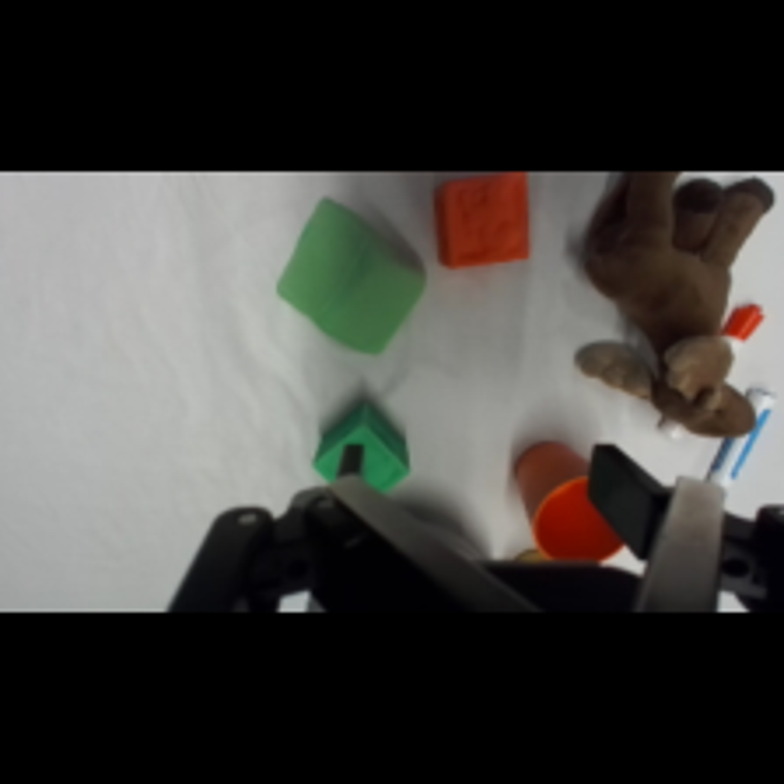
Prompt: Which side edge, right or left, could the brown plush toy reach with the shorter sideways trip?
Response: right

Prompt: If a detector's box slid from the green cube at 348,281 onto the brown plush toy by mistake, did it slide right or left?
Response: right

